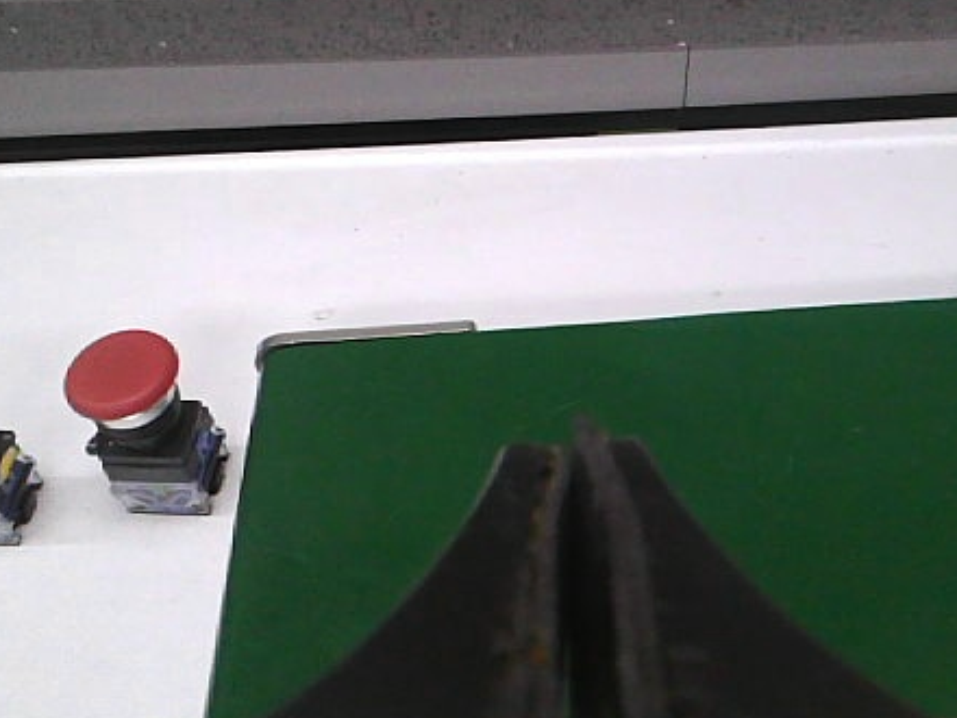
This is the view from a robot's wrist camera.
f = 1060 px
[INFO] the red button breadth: 37mm
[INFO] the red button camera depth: 371mm
